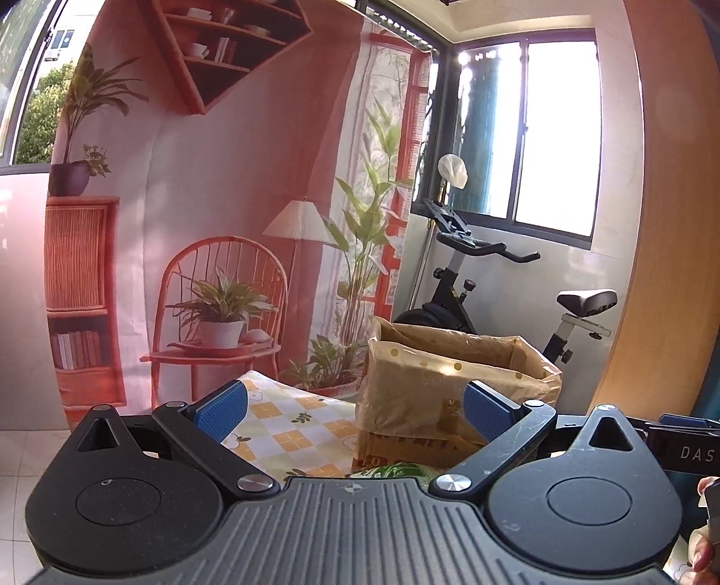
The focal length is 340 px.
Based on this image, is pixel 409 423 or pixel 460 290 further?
pixel 460 290

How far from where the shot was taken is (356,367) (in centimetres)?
136.6

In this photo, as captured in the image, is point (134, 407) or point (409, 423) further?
point (134, 407)

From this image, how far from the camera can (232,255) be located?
2.998ft

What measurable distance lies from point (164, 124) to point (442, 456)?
3.136ft

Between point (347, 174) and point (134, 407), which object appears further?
point (347, 174)

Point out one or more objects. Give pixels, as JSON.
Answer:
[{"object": "green packet", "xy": [396, 470]}]

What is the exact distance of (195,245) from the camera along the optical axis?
83.5 centimetres

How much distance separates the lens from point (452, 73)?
5.887 ft

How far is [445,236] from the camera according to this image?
1258mm

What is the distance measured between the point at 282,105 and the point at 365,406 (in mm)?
859

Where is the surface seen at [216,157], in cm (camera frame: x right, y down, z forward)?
(-37.0, -39.5, 79.4)

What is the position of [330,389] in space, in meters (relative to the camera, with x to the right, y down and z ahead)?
(-0.091, 0.337, 1.303)

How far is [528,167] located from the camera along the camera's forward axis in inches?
60.57

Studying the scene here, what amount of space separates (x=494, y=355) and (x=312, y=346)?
0.719 metres

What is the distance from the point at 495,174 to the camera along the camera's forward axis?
5.628 feet

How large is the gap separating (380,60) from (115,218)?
3.406ft

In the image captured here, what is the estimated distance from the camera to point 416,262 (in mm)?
1890
